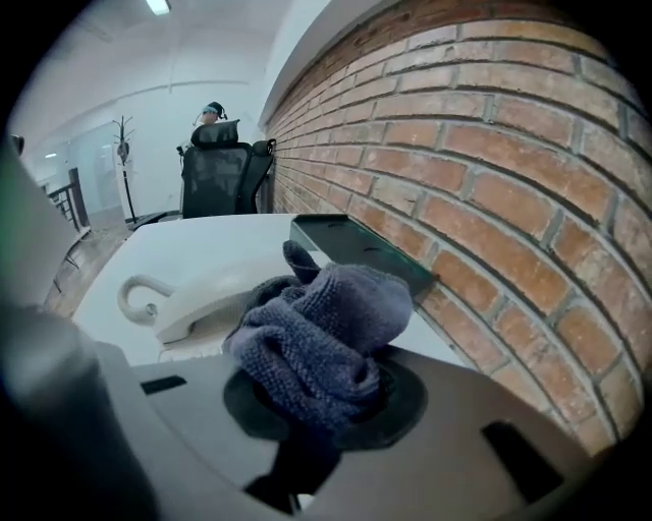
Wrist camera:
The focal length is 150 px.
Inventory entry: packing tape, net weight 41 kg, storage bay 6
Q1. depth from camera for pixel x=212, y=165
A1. 71.5 centimetres.

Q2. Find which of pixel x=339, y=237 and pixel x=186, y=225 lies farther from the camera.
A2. Pixel x=186, y=225.

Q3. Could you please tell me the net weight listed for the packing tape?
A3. 41 kg

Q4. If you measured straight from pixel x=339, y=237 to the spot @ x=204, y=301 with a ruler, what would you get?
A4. 22.0 centimetres.

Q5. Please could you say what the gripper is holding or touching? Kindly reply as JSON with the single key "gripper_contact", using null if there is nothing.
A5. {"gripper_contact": "bluish-grey cloth"}

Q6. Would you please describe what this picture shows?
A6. A wrist-camera view shows a crumpled bluish-grey cloth at the gripper above a white table, with a brick wall on the right and a black office chair in the background.

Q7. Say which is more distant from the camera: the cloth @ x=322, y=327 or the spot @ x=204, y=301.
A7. The spot @ x=204, y=301.

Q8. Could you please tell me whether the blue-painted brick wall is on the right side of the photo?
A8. It's on the right, but reddish-orange, not blue.

